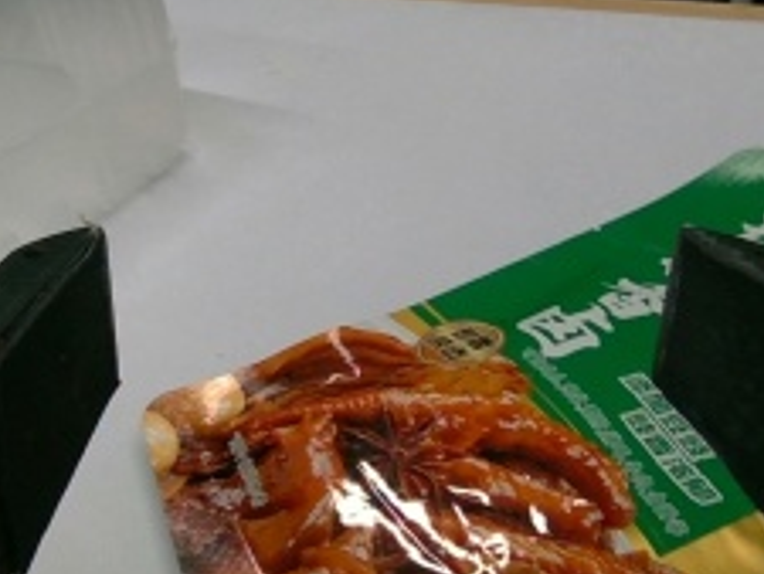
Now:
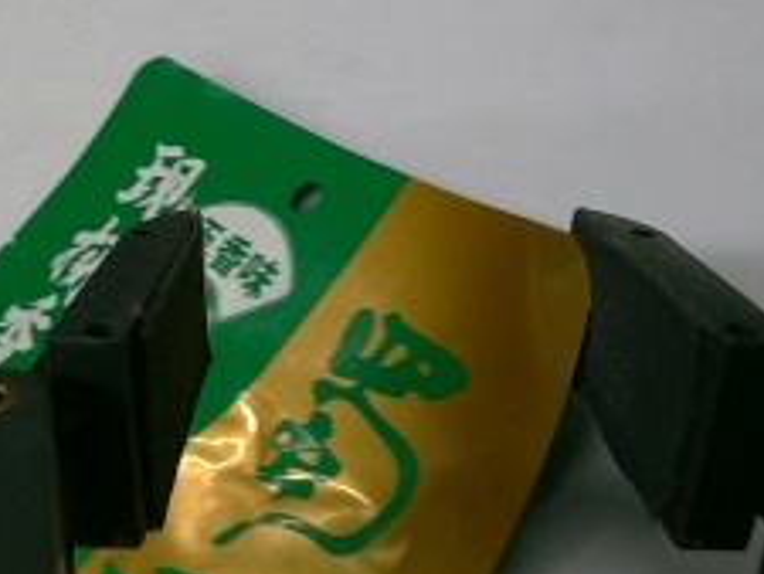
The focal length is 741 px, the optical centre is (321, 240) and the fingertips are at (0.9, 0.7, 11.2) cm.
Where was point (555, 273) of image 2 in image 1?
out of view
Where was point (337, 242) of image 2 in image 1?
out of view
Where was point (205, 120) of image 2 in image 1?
out of view
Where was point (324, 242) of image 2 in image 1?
out of view
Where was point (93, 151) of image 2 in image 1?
[683, 193]
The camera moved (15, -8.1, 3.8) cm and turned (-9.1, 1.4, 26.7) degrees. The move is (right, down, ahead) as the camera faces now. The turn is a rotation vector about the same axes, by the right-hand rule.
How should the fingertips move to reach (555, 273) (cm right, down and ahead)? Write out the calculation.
Same point in image 1: out of view, so can't triangulate
Depth by eye ≈ 9.9 cm
Right of the camera = (x - centre x) × depth / focal length = (555 - 321) × 9.9 / 741 = 3.1 cm
Down from the camera = (y - centre y) × depth / focal length = (273 - 240) × 9.9 / 741 = 0.4 cm
From the fingertips = (right, down, depth) - fingertips = (3.1, 0.4, 9.9) - (0.9, 0.7, 11.2) = (2.2, -0.3, -1.3) cm
Between the fingers? maybe
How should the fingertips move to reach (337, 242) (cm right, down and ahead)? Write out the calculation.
Same point in image 1: out of view, so can't triangulate
Depth by eye ≈ 14.3 cm
Right of the camera = (x - centre x) × depth / focal length = (337 - 321) × 14.3 / 741 = 0.3 cm
Down from the camera = (y - centre y) × depth / focal length = (242 - 240) × 14.3 / 741 = 0.0 cm
From the fingertips = (right, down, depth) - fingertips = (0.3, 0.0, 14.3) - (0.9, 0.7, 11.2) = (-0.6, -0.7, 3.1) cm
Between the fingers? no
